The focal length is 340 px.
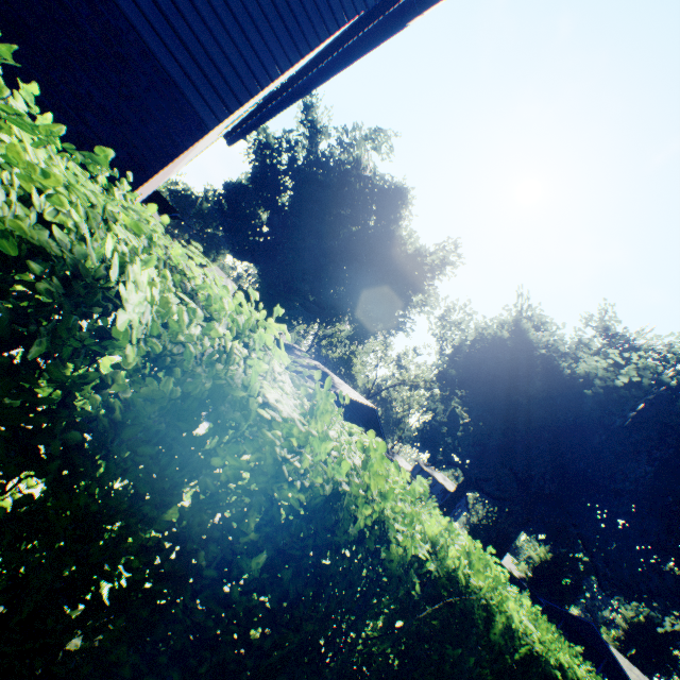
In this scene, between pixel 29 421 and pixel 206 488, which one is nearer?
pixel 29 421

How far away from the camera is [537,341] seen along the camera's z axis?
22797 mm

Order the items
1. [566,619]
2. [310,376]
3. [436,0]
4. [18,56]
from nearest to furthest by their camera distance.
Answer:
[18,56], [436,0], [310,376], [566,619]

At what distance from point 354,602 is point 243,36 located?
5.54 meters

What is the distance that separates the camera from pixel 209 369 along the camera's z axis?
125 cm

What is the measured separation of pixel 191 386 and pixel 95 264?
572 millimetres

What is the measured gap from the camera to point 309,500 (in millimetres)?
1815

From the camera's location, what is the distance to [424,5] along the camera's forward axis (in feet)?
14.4

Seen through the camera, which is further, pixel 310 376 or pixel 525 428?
pixel 310 376

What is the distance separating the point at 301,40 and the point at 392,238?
33570 mm

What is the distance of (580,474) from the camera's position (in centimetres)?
2427

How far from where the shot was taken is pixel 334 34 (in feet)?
14.1

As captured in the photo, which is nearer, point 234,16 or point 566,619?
point 234,16

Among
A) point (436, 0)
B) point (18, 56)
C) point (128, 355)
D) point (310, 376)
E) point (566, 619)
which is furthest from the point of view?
point (566, 619)

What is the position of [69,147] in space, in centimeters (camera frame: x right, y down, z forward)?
(-78, -56, 99)

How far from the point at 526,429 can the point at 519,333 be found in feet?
24.6

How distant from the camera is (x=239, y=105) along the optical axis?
401cm

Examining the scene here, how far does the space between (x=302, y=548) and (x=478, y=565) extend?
210cm

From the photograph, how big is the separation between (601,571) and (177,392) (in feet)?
117

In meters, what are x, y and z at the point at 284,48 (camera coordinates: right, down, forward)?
(-0.67, -3.48, 4.06)

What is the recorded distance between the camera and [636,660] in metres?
49.5

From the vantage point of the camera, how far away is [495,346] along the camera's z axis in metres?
27.2

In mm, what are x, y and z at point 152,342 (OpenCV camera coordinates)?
(-597, 8, 1083)
